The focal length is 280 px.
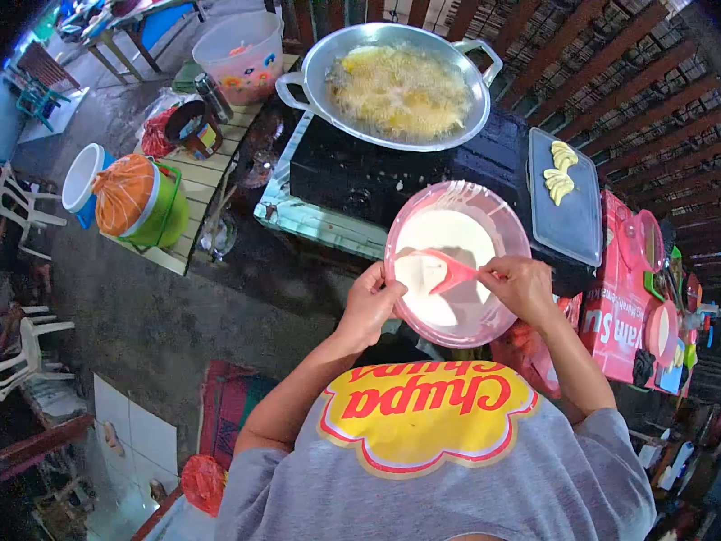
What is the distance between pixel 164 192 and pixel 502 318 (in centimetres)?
80.5

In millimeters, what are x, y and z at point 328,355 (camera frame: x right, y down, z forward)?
(-39, 100, 316)

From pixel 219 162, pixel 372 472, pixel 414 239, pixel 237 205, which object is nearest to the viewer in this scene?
pixel 372 472

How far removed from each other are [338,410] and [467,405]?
0.385ft

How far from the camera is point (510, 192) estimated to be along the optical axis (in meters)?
0.47

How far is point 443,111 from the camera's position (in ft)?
1.34

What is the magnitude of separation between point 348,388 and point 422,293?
0.21m

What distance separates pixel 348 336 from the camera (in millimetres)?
323

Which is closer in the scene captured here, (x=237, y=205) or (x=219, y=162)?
(x=219, y=162)

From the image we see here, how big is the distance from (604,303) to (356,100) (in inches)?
31.49

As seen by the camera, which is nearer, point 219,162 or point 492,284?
point 492,284

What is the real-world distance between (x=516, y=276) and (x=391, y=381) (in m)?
0.20

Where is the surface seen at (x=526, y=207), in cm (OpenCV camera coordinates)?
(33.1, -13.0, 47.3)

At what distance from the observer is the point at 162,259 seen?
2.451 feet

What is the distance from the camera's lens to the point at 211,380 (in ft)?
3.85

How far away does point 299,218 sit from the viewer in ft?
1.80

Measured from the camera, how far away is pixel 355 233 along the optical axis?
1.807 feet

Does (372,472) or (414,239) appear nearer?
(372,472)

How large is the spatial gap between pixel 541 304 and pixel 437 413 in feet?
0.64

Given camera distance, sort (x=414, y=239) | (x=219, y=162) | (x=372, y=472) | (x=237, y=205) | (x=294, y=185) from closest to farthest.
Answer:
(x=372, y=472)
(x=414, y=239)
(x=294, y=185)
(x=219, y=162)
(x=237, y=205)

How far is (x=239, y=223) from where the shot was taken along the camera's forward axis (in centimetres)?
119.8

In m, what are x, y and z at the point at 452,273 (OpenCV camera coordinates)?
(0.137, 0.004, 0.399)

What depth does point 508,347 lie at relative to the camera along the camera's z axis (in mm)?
680
